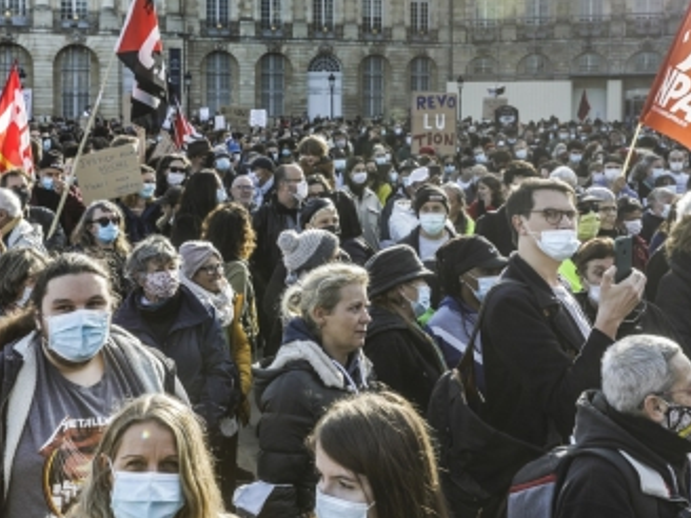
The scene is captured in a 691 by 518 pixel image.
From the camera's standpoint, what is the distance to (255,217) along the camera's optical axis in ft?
27.7

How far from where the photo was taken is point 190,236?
801cm

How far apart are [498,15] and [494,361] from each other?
50.6 m

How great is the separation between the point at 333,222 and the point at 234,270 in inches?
46.0

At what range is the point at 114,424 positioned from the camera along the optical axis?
249cm

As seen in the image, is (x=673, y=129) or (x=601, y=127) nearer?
(x=673, y=129)

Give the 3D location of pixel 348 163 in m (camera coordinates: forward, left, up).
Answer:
(13.03, -0.04, 1.22)

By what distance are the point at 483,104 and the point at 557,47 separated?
12864 mm

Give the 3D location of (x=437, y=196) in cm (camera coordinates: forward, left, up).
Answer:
(737, -65, 45)

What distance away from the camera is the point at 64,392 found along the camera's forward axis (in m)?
3.11

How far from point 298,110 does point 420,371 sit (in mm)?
48077

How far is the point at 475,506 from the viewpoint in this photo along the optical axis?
3.88m

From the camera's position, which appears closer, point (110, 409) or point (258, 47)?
point (110, 409)

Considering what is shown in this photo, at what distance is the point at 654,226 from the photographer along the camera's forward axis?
27.8 feet

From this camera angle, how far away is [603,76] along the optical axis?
4186 centimetres

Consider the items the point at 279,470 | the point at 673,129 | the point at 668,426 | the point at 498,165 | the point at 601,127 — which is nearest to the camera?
the point at 668,426

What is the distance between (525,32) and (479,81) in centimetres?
578

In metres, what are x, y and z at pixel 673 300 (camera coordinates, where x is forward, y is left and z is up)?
(5.26, -1.66, -0.21)

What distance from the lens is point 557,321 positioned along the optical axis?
382cm

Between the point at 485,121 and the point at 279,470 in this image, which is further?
the point at 485,121

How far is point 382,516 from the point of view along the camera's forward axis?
2428 millimetres

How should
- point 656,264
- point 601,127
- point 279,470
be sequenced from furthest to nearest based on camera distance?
1. point 601,127
2. point 656,264
3. point 279,470

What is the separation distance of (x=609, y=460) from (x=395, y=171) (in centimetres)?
1095
